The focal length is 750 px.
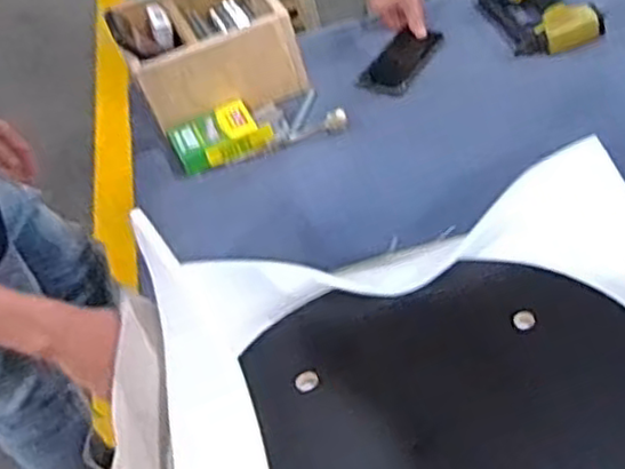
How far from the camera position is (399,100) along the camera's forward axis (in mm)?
1072

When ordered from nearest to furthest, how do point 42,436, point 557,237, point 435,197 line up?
point 557,237, point 435,197, point 42,436

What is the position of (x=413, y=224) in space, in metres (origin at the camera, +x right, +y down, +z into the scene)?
(0.126, -0.012, 0.926)

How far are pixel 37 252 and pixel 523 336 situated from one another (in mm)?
834

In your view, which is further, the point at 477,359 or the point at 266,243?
the point at 266,243

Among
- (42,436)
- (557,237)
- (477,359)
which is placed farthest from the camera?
(42,436)

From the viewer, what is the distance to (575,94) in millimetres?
1009

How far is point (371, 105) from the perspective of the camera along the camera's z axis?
1074 millimetres

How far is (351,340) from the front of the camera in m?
0.76

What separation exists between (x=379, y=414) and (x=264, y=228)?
350mm

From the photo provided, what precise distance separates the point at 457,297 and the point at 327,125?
0.38 meters

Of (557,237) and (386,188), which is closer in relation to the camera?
(557,237)

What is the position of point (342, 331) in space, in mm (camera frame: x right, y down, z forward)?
(33, 98, 773)

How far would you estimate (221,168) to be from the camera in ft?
3.48

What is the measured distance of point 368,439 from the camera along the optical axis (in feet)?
2.23

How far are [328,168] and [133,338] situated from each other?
35.0 cm

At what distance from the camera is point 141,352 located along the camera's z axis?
31.56 inches

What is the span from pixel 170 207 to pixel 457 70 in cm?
45.0

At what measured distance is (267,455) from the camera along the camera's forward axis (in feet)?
2.18

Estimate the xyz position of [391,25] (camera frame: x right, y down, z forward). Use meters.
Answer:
(0.127, -0.333, 1.183)

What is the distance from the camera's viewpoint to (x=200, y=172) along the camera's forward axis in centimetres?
106.0

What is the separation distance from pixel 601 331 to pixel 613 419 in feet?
0.34
